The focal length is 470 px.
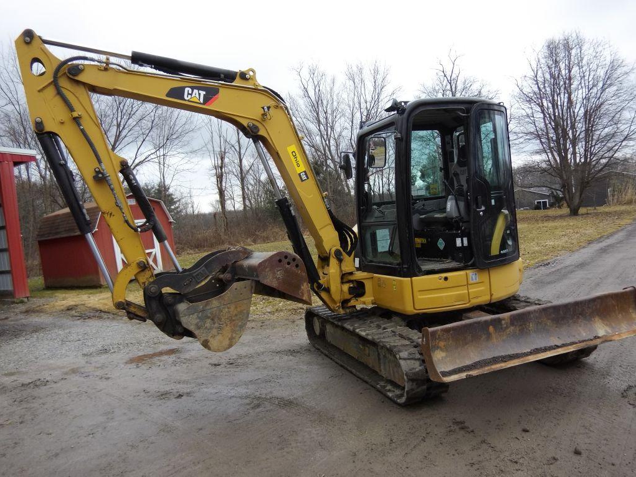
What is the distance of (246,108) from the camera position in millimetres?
4472

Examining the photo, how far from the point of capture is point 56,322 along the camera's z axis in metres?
9.50

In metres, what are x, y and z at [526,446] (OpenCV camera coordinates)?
(1.50, 1.49, 3.35)

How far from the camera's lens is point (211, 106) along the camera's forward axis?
14.1ft

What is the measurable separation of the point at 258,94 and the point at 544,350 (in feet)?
11.5

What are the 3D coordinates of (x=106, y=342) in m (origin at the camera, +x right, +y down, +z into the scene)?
(-3.45, 1.69, 7.59)

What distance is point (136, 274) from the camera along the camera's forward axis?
13.4 ft

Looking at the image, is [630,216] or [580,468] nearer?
[580,468]

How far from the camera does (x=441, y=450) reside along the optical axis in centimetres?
338

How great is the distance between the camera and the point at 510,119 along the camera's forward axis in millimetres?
31727

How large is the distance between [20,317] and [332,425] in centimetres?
916

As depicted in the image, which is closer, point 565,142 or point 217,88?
point 217,88

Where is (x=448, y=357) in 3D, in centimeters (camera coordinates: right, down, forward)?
(104, 95, 373)

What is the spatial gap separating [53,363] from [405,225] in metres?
5.34

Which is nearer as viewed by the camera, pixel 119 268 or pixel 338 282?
pixel 338 282

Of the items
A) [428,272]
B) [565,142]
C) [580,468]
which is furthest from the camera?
[565,142]

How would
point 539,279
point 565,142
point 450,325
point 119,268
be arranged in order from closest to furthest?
1. point 450,325
2. point 539,279
3. point 119,268
4. point 565,142

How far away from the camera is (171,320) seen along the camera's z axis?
13.3 feet

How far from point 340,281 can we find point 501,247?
5.48 ft

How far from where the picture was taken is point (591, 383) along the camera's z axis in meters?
4.34

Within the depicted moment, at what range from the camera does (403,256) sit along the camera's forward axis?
175 inches

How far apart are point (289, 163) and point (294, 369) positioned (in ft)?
7.80

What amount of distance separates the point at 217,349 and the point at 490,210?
2913 millimetres
